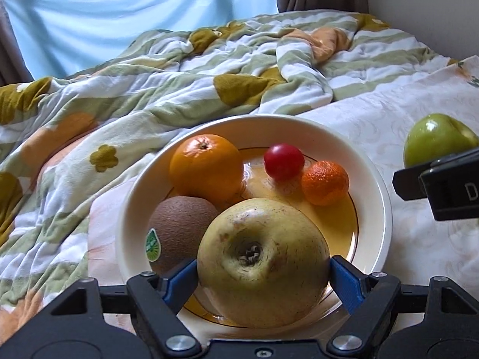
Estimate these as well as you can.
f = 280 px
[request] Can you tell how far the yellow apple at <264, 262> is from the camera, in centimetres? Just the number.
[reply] 11.5
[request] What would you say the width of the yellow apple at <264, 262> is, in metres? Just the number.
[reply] 0.061
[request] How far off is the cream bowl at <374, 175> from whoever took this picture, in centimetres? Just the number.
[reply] 19.1
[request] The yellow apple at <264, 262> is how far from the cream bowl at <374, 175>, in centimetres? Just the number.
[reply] 11.8
